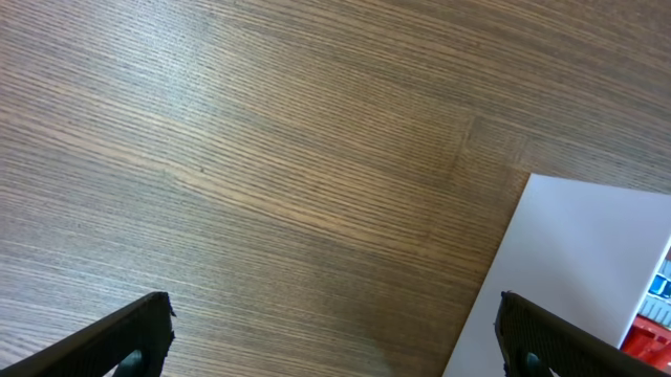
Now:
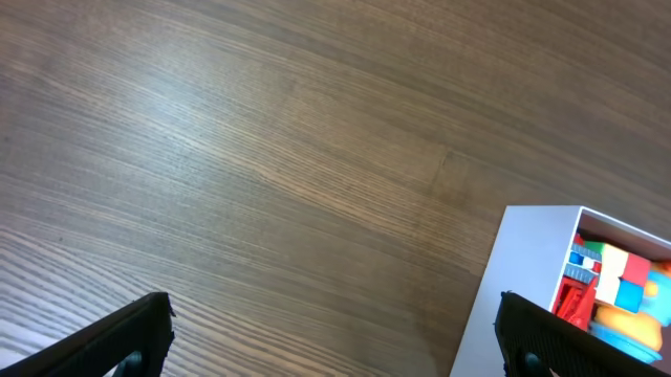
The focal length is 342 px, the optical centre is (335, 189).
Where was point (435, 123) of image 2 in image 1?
[455, 68]
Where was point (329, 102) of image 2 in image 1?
[273, 46]
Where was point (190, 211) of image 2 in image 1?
[77, 239]
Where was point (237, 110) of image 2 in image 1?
[122, 75]
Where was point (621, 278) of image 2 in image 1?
out of view
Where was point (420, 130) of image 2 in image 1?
[430, 83]
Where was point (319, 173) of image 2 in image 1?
[266, 168]
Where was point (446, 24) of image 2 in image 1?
out of view
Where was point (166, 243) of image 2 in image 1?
[51, 287]
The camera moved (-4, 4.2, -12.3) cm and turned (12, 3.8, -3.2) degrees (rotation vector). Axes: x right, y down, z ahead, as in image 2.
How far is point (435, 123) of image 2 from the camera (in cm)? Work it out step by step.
Match in image 1: (455, 68)
Lens distortion: small
Corrected for the turn = (455, 68) rotated by (-12, -3.8, 3.2) degrees = (429, 151)
Parallax in y = 151 − 123 = 28 px
Pixels from centre = 151 − 189 = -38 px
Depth = (focal length × move down − pixels from centre × move ahead) / parallax = (342 × 4.2 − (-38) × (-12.3)) / 28 = (1436.4 − 467.4) / 28 = 969 / 28 = 34.6 cm
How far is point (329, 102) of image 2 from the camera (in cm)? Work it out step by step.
Match in image 1: (273, 46)
Lens distortion: small
Corrected for the turn = (273, 46) rotated by (-12, -3.8, 3.2) degrees = (260, 120)
Parallax in x = 260 − 329 = -69 px
Pixels from centre = 260 − 335 = -75 px
Depth = (focal length × move right − pixels from centre × move ahead) / parallax = (342 × (-4) − (-75) × (-12.3)) / (-69) = (-1368 − 922.5) / (-69) = -2290.5 / (-69) = 33.2 cm
